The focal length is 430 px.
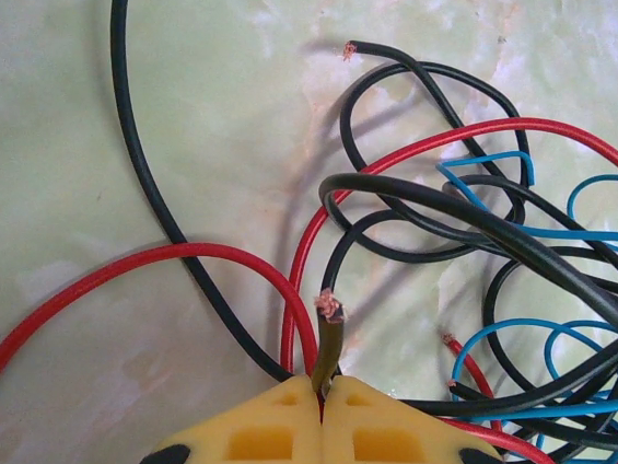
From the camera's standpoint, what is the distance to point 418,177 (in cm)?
14.2

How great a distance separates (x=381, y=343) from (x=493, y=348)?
0.138 ft

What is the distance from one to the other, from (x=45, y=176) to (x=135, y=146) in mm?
21

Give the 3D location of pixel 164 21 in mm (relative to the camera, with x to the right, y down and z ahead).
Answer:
(-39, -57, 117)

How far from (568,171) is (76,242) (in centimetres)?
17.9

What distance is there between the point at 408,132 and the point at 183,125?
7.3 cm

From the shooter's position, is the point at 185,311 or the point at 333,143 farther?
the point at 333,143

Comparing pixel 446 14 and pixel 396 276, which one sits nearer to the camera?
pixel 396 276

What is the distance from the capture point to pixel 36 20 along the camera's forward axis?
104mm

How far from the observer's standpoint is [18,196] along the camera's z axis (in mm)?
96

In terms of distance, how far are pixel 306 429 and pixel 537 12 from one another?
7.87 inches

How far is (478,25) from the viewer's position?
16.8 centimetres

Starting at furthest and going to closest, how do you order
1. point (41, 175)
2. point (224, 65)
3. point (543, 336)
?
point (543, 336), point (224, 65), point (41, 175)

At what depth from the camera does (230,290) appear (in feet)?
0.362

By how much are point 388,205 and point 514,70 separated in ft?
0.320

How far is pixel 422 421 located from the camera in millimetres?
71

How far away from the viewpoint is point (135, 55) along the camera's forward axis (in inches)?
4.41

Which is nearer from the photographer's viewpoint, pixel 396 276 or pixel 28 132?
pixel 28 132

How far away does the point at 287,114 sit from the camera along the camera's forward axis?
12.7cm

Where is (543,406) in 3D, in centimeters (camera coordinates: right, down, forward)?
(5.2, 3.9, 9.3)

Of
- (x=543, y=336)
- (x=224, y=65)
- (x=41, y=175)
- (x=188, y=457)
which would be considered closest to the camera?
(x=188, y=457)

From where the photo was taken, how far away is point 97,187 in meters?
0.103

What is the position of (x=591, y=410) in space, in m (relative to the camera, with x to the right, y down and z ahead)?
(0.064, 0.040, 0.094)
